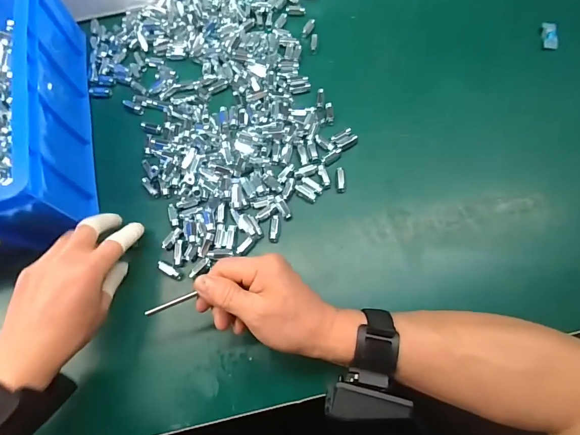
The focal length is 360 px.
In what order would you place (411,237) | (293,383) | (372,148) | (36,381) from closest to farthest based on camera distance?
(36,381), (293,383), (411,237), (372,148)

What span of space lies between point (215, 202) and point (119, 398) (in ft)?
0.742

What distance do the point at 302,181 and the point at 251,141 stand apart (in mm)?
77

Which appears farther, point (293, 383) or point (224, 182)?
point (224, 182)

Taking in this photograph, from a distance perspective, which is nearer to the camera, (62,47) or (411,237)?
(411,237)

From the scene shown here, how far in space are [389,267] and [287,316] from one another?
5.57 inches

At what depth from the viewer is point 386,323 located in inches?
12.30

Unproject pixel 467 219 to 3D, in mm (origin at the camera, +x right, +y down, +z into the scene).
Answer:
(198, 3, 407)

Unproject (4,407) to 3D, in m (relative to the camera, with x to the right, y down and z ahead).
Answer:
(-0.209, 0.139, 0.266)

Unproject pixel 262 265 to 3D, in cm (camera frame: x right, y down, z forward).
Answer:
(-2.4, 4.2, 31.6)

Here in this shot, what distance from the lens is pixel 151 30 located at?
515 mm

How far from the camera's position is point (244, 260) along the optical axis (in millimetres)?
323

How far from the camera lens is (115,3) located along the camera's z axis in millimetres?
547

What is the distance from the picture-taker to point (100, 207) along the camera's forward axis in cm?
42.8

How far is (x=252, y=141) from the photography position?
16.75 inches

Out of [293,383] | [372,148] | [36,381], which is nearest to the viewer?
[36,381]

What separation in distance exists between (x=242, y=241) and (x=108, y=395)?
0.210 meters

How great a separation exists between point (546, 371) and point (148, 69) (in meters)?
0.551

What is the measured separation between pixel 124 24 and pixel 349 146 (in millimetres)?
374

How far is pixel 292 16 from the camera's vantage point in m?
0.521

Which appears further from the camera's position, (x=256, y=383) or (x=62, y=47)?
(x=62, y=47)

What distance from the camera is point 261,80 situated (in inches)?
18.67

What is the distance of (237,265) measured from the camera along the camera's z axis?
322 mm
